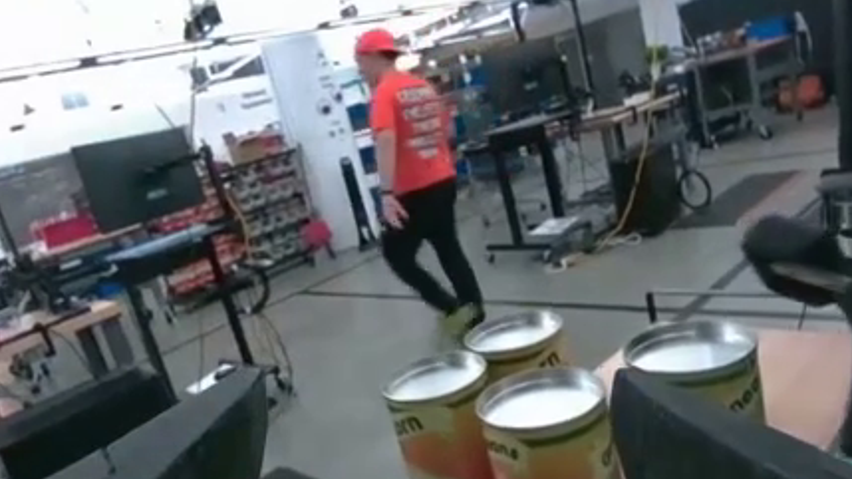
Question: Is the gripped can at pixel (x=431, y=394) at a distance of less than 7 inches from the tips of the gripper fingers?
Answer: no

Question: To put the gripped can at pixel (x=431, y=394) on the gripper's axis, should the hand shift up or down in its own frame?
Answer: down

